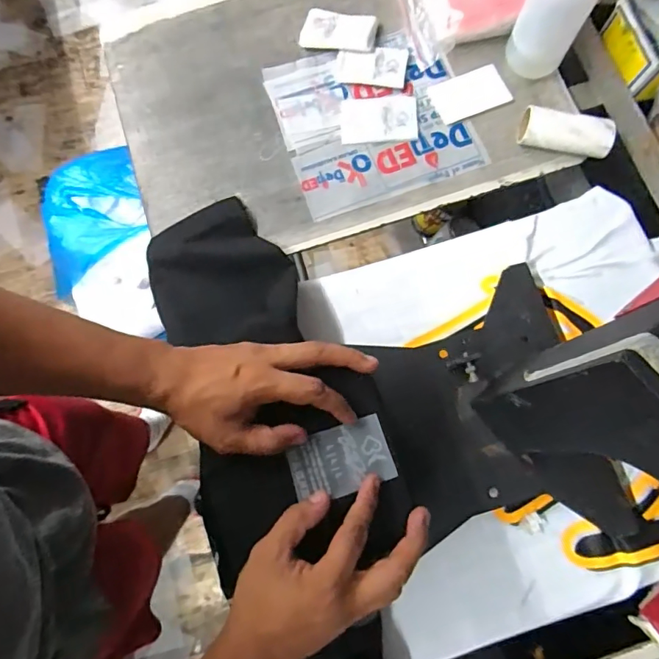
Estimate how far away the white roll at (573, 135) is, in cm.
55.9
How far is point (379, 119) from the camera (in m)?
0.589
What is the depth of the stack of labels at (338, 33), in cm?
61.0
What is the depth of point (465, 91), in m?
0.595
